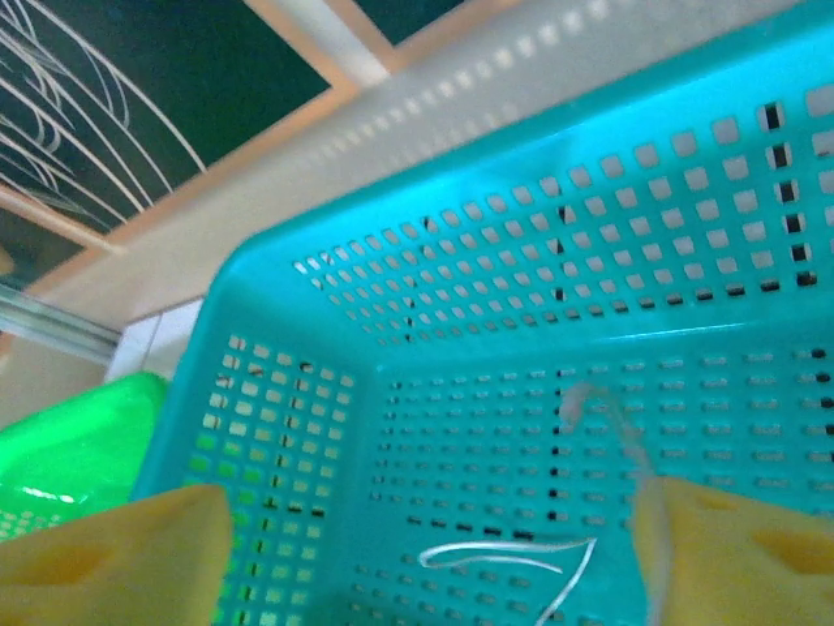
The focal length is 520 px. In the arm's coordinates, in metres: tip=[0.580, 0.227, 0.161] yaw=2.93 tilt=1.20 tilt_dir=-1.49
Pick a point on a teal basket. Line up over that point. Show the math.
Teal basket: at (630, 241)
Where the gripper would land: (663, 596)
Gap right in the image ≈ 0.037 m (measured in the arm's xy plane; from this camera angle, the point appears left of the landing spot)
Gap up in the image ≈ 0.104 m
Image right, in the arm's axes = (cos(yaw), sin(yaw)) = (cos(2.93), sin(2.93)) = (-0.978, 0.210)
Image up, in the arm's axes = (-sin(yaw), cos(yaw)) = (-0.210, -0.978)
Move = gap right × image right + gap up × image up = 0.037 × (-0.978, 0.210) + 0.104 × (-0.210, -0.978) = (-0.058, -0.094) m
Target = tip + move = (0.580, 0.227) + (-0.058, -0.094) = (0.522, 0.133) m
Distance to move = √((-0.058)² + (-0.094)²) = 0.110 m
Lined up before the move (within 0.02 m)? 0.110 ≥ 0.02, so no
